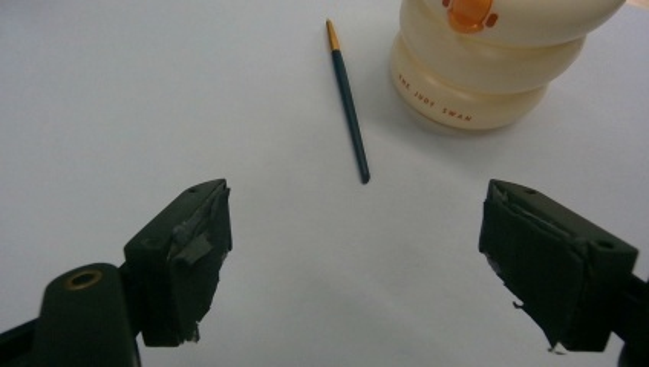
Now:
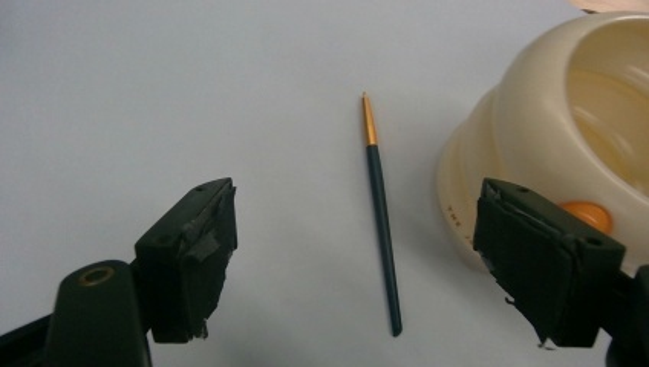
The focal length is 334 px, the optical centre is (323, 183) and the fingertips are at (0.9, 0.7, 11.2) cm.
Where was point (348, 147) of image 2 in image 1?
[317, 58]
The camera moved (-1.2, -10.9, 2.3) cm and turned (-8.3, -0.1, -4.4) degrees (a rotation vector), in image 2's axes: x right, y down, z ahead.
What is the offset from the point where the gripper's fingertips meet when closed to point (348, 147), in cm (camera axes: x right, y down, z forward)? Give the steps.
In image 1: (317, 58)
Lens distortion: small
Without the rotation = (317, 58) rotated by (8.3, 0.1, 4.4) degrees = (329, -1)
Parallax in y = -1 - 147 = -148 px
Pixels from centre = -1 - 183 = -184 px
Depth = (focal length × move down - pixels from centre × move ahead) / parallax = (334 × (-10.9) - (-184) × 2.3) / (-148) = (-3640.6 - (-423.2)) / (-148) = -3217.4 / (-148) = 21.7 cm
Right of the camera = (x - centre x) × depth / focal length = (348 - 323) × 21.7 / 334 = 1.6 cm
Down from the camera = (y - centre y) × depth / focal length = (147 - 183) × 21.7 / 334 = -2.3 cm
Offset = (right, down, depth) - fingertips = (1.6, -2.3, 21.7) - (0.9, 0.7, 11.2) = (0.7, -3.0, 10.5) cm
If I closed now, would that point be between the fingertips? no
